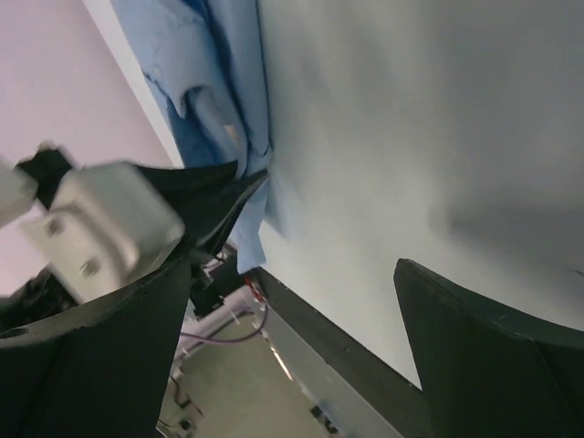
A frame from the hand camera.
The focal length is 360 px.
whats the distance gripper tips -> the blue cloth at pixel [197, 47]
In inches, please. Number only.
6
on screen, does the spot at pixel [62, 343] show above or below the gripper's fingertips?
below
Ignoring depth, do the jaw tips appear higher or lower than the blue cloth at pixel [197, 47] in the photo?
lower
